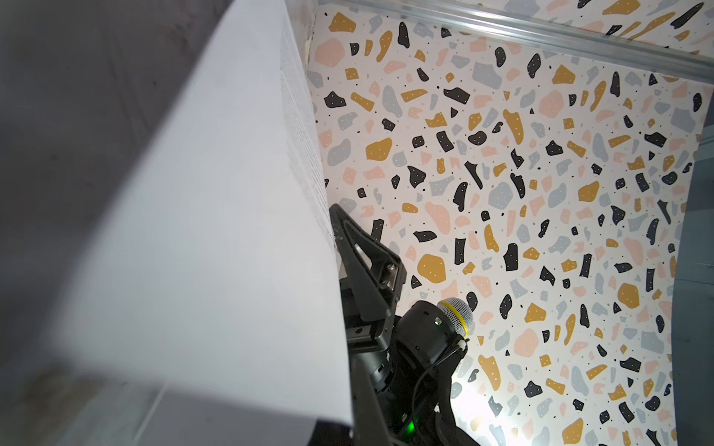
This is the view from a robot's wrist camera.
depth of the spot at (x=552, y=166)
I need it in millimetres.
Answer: I'd say 566 millimetres.
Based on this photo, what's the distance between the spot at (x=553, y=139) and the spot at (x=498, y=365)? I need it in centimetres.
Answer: Around 48.9 centimetres, point to point.
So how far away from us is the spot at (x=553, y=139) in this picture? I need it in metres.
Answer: Estimated at 0.565 metres.
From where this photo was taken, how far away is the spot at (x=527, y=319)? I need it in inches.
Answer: Depth: 21.7 inches.
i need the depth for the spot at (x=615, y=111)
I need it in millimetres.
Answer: It's about 577 millimetres away.
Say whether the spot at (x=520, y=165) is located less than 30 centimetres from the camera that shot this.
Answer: Nope
